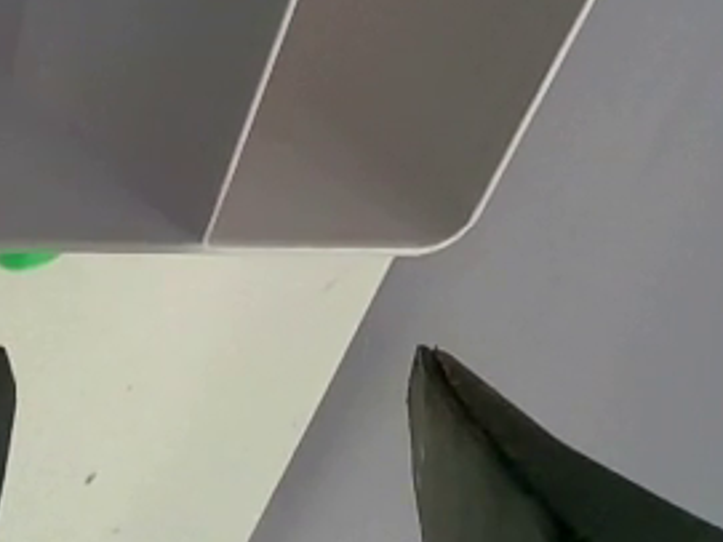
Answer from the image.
From the viewpoint of this photo, the point at (x=524, y=230) is 603 mm away.
From the viewpoint, the point at (x=236, y=503) is farther than the point at (x=142, y=260) by approximately 285 mm.
The distance between the lens and the point at (x=84, y=100) is 162 mm.
From the lens, the point at (x=537, y=177) is about 590 mm away.
The camera sees the point at (x=697, y=532) at a depth of 86 mm.
The camera sees the point at (x=145, y=329) at a depth of 423 mm.
